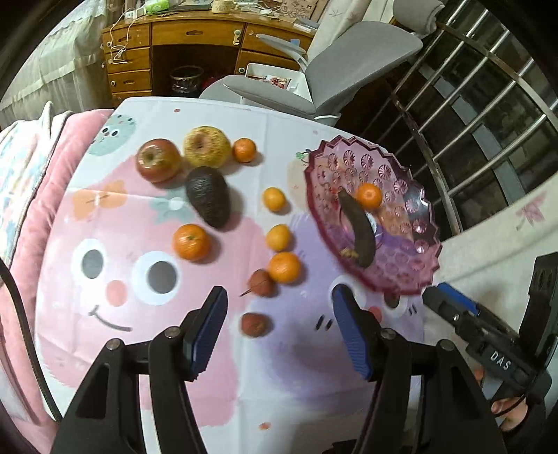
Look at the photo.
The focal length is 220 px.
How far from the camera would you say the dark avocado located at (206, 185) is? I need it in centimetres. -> The depth of the dark avocado located at (206, 185) is 24.0 centimetres.
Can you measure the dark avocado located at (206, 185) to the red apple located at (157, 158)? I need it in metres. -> The dark avocado located at (206, 185) and the red apple located at (157, 158) sit about 0.083 metres from each other.
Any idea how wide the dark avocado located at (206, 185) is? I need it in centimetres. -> Edge to edge, the dark avocado located at (206, 185) spans 4.8 centimetres.
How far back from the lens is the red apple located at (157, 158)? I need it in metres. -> Measured from the camera, the red apple located at (157, 158) is 0.236 metres away.
